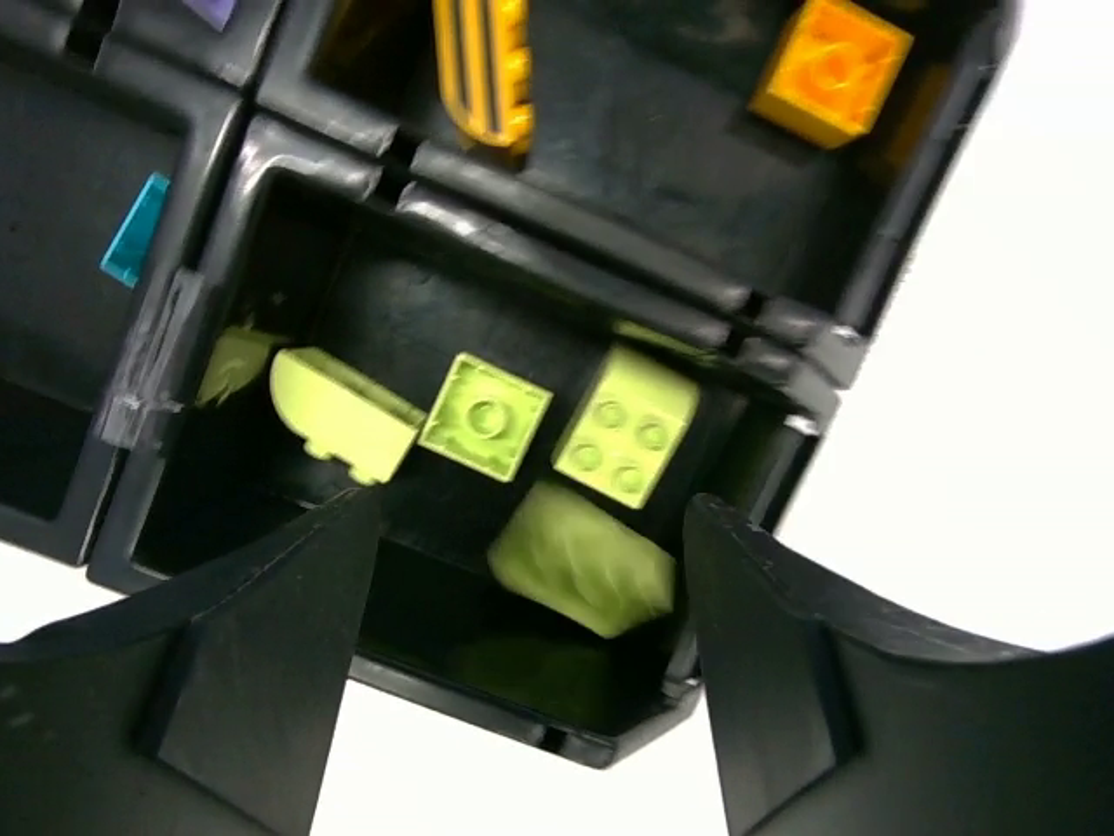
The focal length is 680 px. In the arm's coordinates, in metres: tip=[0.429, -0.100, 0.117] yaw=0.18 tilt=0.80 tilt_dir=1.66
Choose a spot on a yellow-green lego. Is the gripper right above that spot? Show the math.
Yellow-green lego: at (617, 448)
Going straight down, the gripper lands at: (512, 462)
Gap right in the image ≈ 0.034 m
Gap up in the image ≈ 0.004 m
Image right, in the arm's axes = (cos(yaw), sin(yaw)) = (cos(0.18), sin(0.18)) = (0.984, 0.179)
Image up, in the arm's axes = (-sin(yaw), cos(yaw)) = (-0.179, 0.984)
Move = gap right × image right + gap up × image up = 0.034 × (0.984, 0.179) + 0.004 × (-0.179, 0.984) = (0.033, 0.010) m
Goal = tip + move = (0.429, -0.100) + (0.033, 0.010) = (0.462, -0.090) m
Distance to move = √(0.033² + 0.010²) = 0.034 m
Lined up (within 0.02 m)? 0.034 ≥ 0.02, so no
